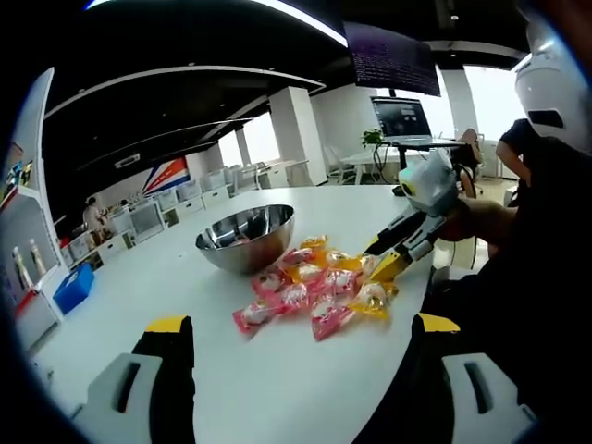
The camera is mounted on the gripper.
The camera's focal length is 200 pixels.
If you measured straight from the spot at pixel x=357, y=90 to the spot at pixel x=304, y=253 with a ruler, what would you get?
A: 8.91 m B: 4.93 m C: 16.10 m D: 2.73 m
B
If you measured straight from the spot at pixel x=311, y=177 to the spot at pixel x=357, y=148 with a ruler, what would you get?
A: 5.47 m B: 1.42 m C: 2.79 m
B
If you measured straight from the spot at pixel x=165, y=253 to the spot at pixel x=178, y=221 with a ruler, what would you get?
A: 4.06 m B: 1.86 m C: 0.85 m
B
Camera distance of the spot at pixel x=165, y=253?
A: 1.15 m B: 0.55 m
B
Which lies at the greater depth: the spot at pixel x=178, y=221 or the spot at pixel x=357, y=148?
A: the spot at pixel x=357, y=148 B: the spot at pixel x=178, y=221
A
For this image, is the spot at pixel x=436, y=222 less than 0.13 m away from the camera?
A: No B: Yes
A
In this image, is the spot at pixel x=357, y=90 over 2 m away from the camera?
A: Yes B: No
A
